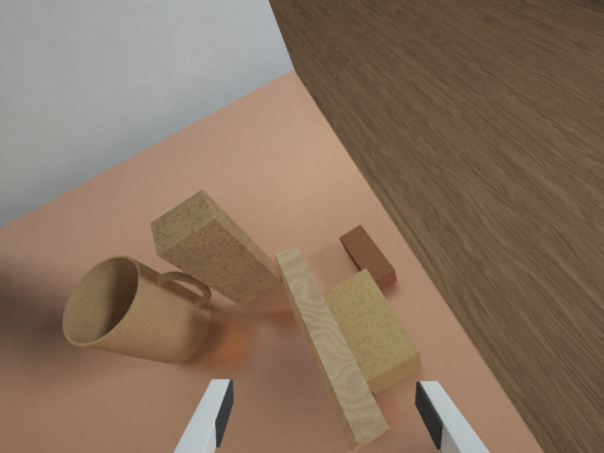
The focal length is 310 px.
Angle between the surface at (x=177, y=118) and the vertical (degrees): 0
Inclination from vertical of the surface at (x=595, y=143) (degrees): 90
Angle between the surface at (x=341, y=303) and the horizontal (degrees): 0
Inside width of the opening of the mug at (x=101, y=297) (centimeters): 9
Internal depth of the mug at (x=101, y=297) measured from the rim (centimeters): 13
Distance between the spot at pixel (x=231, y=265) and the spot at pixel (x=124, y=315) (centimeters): 18
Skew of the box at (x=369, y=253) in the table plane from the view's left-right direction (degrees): 64
